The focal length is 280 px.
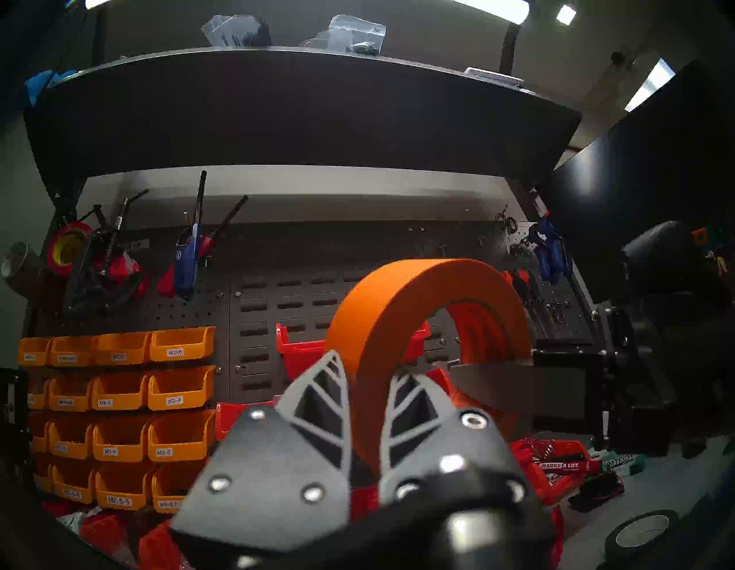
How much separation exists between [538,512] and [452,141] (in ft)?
2.801

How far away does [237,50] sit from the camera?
442mm

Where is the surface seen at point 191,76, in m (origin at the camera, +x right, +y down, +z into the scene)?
(-0.347, -0.417, 0.462)

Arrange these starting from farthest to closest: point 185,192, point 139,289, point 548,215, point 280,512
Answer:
point 185,192
point 548,215
point 139,289
point 280,512

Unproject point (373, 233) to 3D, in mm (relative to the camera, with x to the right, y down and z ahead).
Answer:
(17, -133, 701)

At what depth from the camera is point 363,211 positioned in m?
0.871

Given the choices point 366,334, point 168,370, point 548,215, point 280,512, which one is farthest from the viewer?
point 548,215

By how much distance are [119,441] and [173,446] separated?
0.131 meters

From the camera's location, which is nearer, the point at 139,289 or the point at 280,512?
the point at 280,512

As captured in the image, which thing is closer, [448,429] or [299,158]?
[448,429]

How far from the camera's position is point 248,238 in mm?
621

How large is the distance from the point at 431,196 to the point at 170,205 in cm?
83.0

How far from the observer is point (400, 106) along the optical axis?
62.6 cm

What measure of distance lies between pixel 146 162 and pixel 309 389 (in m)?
0.824

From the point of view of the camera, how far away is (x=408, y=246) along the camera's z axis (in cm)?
70.7

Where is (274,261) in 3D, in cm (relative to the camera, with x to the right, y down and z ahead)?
(-20.5, -5.5, 60.9)

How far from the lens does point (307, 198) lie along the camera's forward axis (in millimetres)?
847

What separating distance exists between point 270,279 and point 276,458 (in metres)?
0.558

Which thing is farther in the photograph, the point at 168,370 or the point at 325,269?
the point at 325,269

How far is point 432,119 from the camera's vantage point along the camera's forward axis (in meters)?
0.672

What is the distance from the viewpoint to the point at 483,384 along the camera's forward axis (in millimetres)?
153

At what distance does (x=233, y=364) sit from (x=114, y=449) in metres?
0.237

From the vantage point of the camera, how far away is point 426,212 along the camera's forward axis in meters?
0.926
